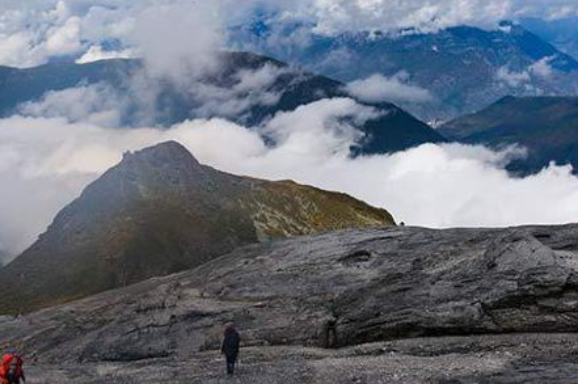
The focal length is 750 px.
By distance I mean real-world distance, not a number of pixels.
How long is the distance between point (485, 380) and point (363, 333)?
13.8 metres

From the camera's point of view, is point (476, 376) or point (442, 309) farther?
point (442, 309)

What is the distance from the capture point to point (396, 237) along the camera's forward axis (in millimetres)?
71555

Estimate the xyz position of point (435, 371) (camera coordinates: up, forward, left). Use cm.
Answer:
(-933, 4045, -759)

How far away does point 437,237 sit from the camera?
6878cm

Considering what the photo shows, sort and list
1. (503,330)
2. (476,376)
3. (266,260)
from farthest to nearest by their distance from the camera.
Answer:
(266,260)
(503,330)
(476,376)

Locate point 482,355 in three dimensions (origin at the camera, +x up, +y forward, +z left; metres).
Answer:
(-8.92, 42.57, -10.52)

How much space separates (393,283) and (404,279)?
0.83m

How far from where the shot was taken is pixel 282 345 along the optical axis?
54.0m

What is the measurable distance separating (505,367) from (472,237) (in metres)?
24.9

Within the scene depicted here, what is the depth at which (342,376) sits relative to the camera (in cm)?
4143

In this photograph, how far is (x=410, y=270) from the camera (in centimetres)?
5948

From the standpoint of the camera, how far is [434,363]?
42.2 meters

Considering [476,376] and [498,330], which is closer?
[476,376]

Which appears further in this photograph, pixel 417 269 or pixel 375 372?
pixel 417 269

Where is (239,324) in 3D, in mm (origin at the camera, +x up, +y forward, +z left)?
(-10124, 58088, 3843)

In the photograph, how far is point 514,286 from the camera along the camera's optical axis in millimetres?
47661

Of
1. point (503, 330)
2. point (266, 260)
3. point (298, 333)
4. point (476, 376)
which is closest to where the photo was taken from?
point (476, 376)

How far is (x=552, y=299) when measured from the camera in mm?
45996

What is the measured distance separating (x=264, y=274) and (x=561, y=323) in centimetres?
3066

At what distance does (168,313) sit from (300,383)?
2367 centimetres

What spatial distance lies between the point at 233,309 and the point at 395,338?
15.8 m

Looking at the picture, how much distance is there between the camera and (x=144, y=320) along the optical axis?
62.1 metres
